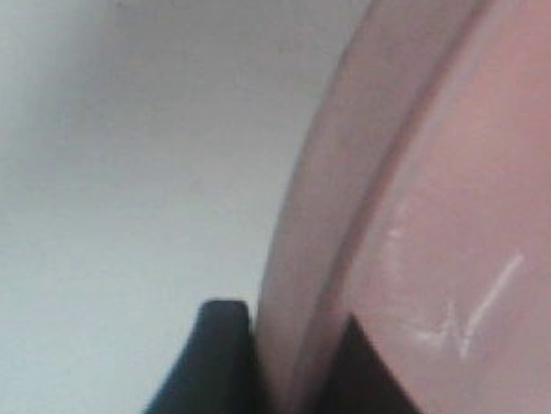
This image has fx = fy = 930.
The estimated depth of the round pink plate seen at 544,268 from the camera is 12.2 cm.
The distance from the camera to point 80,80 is 19.1 cm.
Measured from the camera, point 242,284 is 22.5 cm away.
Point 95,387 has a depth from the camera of 21.7 cm.
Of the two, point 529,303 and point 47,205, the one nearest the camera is point 529,303.
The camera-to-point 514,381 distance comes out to 12.8 cm.
